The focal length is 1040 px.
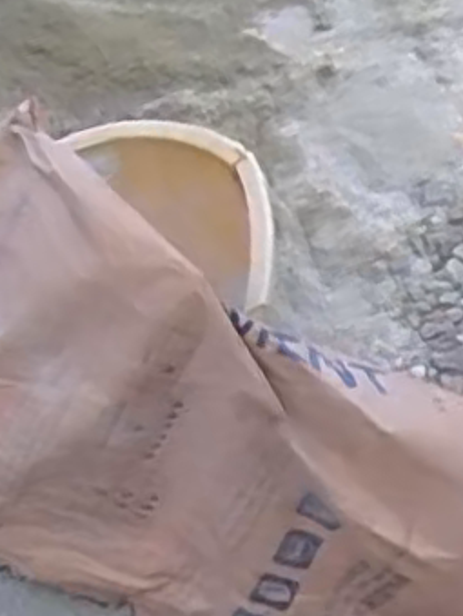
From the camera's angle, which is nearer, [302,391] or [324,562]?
[302,391]

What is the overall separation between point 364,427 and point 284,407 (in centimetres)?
6.3

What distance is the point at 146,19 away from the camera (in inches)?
58.19

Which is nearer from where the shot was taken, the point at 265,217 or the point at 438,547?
the point at 438,547

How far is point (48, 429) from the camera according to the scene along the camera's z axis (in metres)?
0.897

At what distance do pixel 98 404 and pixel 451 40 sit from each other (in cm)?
82.4

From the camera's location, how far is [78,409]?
2.855 ft

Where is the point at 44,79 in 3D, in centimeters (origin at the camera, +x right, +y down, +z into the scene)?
(-26.3, -32.1, 142.5)

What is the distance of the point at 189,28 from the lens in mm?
1462

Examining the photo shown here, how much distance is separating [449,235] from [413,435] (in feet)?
1.692

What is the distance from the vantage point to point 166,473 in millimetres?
914

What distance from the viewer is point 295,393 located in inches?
32.31

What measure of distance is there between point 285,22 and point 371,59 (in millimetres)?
142

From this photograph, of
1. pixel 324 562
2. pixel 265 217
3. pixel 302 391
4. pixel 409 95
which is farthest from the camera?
pixel 409 95

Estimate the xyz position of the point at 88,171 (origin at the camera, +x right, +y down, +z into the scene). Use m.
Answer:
(-0.122, -0.115, 0.872)

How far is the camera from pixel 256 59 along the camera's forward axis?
1422 mm

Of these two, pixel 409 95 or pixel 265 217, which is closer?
pixel 265 217

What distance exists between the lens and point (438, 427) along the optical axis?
33.70 inches

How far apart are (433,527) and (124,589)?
327mm

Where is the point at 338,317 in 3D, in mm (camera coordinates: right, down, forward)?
(126, 9, 1260)

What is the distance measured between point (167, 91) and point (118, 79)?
75 mm

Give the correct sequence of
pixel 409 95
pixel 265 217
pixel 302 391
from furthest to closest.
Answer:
pixel 409 95, pixel 265 217, pixel 302 391

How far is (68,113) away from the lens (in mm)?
1406
